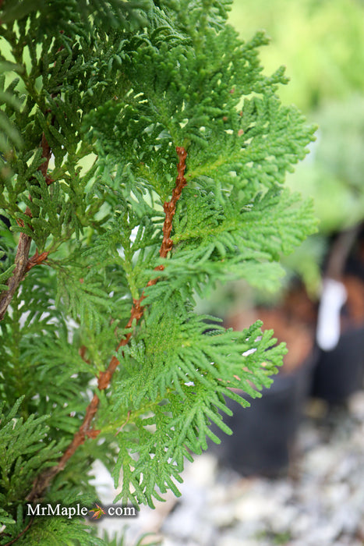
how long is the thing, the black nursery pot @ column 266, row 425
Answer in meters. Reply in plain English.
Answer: The longest measurement of the black nursery pot @ column 266, row 425 is around 0.172 m.
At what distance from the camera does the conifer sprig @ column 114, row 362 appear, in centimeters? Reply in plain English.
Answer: Measured from the camera, the conifer sprig @ column 114, row 362 is 37.7 cm away.
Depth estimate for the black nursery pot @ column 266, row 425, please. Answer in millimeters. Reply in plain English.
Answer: In this image, the depth of the black nursery pot @ column 266, row 425 is roughly 866 mm.
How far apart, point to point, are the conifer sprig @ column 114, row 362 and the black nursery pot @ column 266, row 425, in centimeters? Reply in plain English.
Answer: The straight-line distance between the conifer sprig @ column 114, row 362 and the black nursery pot @ column 266, row 425 is 52.7 cm.
